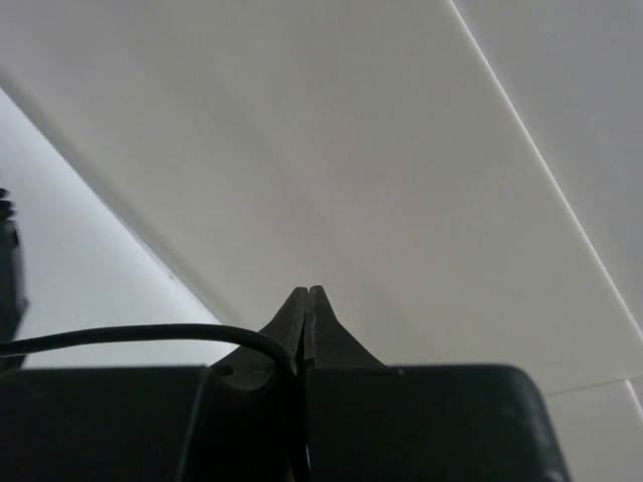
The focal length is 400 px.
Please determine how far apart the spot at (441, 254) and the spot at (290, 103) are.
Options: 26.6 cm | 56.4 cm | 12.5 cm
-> 26.6 cm
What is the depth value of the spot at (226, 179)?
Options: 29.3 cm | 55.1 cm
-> 55.1 cm
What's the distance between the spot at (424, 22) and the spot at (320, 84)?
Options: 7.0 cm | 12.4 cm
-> 12.4 cm
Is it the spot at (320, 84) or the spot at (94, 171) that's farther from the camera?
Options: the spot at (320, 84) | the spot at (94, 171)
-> the spot at (94, 171)
